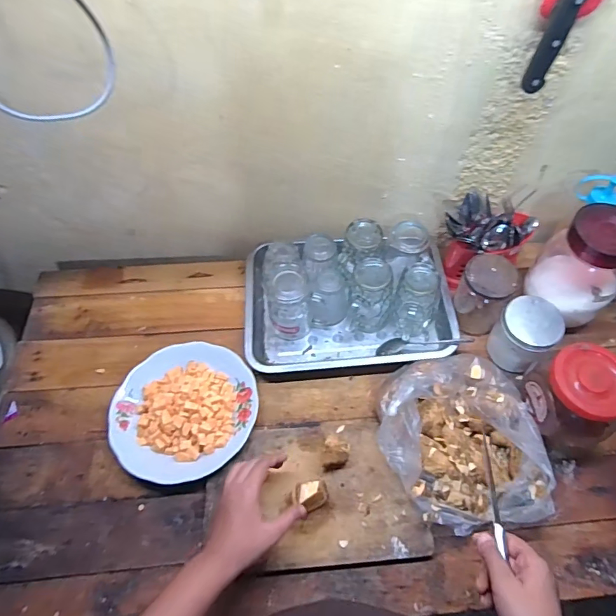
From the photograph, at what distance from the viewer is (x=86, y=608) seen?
1.910 ft

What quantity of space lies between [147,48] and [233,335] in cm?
43.8

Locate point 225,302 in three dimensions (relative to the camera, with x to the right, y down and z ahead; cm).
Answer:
(-14.4, -1.0, 80.7)

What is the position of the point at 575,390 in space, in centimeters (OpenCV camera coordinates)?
(35.5, 10.9, 55.1)

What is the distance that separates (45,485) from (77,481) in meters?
0.041

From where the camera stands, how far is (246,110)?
605mm

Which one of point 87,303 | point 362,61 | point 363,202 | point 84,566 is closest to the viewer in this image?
point 362,61

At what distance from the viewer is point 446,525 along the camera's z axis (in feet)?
1.882

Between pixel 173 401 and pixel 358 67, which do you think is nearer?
pixel 358 67

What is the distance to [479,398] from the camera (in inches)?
25.32

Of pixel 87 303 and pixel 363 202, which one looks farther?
pixel 87 303

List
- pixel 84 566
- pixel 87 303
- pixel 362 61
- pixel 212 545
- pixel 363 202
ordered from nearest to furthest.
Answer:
pixel 212 545 < pixel 362 61 < pixel 84 566 < pixel 363 202 < pixel 87 303

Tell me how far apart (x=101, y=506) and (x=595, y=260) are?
78.3 centimetres

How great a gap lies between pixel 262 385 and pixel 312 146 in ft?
1.239

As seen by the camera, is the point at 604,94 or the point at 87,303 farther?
the point at 87,303

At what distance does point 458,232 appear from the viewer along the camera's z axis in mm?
672

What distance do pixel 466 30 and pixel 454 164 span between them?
211 mm

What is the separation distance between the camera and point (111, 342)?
0.770 meters

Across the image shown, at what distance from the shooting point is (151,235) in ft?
2.742

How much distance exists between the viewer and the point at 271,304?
676 mm

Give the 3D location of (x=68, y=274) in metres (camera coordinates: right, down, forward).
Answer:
(-0.437, -0.062, 0.852)

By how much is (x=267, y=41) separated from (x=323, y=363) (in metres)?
0.456

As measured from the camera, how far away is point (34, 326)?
2.601 feet
